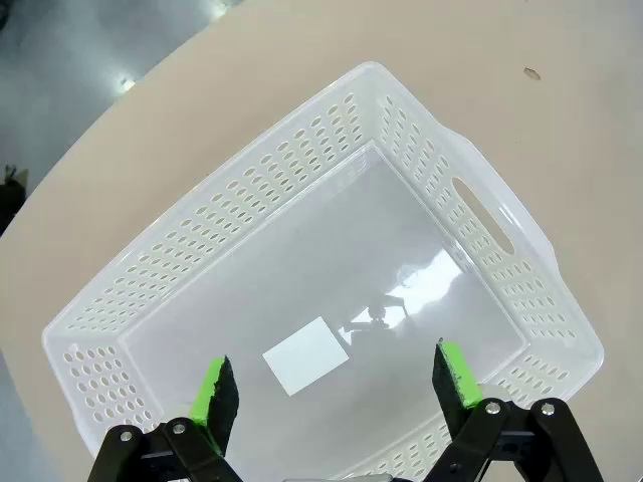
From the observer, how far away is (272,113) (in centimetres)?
26.9

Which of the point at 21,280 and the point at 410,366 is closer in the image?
the point at 410,366

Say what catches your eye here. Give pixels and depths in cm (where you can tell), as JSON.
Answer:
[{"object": "basket", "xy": [481, 215]}, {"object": "flat white label", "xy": [306, 354], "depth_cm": 24.1}]

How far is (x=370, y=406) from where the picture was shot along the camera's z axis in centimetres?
23.0

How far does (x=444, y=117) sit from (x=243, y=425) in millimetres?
271

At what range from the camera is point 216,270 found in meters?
0.26

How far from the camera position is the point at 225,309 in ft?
0.83

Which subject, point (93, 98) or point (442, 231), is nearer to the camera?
point (442, 231)

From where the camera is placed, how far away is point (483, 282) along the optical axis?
230 millimetres

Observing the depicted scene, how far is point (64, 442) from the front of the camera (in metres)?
0.26

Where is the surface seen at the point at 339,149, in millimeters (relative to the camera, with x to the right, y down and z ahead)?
(12, -66, 240)

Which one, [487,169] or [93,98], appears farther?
[93,98]

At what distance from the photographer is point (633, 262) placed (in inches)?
8.33

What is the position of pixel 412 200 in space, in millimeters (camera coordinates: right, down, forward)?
(63, -32, 245)

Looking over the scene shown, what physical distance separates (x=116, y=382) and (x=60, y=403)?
0.11 metres

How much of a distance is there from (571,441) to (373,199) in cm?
20.2

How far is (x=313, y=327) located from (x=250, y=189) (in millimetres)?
101

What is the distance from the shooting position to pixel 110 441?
7.8 cm
